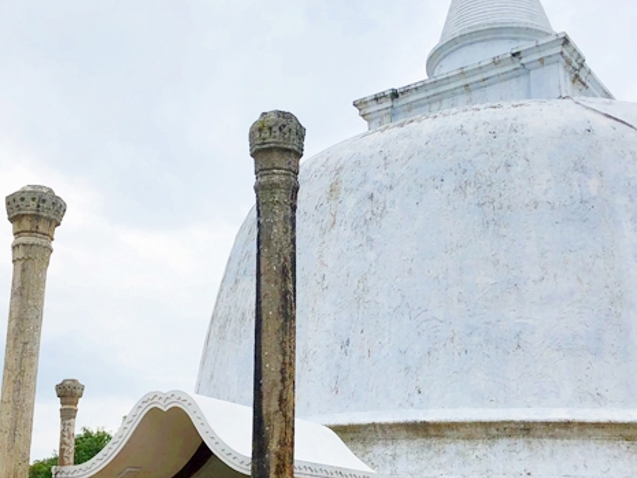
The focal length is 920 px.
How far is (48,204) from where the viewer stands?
9.32m

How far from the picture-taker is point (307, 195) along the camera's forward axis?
46.5 ft

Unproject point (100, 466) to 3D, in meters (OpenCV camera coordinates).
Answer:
(-2.46, 2.57, 10.38)

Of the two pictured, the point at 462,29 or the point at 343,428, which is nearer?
the point at 343,428

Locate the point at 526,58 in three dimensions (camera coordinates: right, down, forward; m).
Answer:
(3.61, -3.14, 16.12)

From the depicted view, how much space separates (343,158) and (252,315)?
2832mm

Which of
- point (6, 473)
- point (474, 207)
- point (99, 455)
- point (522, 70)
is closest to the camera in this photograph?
point (6, 473)

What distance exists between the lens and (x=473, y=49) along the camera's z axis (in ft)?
60.3

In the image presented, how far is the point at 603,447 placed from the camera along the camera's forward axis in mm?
10833

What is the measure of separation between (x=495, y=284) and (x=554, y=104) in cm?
328

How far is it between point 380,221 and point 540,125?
2597mm

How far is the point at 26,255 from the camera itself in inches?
361

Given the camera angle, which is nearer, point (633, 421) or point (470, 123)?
point (633, 421)

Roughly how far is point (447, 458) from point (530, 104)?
5408mm

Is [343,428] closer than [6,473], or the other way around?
[6,473]

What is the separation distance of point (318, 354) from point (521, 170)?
3682 millimetres

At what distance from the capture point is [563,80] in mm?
15906

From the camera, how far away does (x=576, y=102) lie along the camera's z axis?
1361cm

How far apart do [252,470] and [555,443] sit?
487 cm

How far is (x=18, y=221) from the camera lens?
926 cm

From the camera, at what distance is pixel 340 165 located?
1419 cm

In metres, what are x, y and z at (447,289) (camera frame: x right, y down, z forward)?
(1.66, 0.65, 11.97)

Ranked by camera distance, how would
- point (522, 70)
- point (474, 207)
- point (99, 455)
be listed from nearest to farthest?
1. point (99, 455)
2. point (474, 207)
3. point (522, 70)
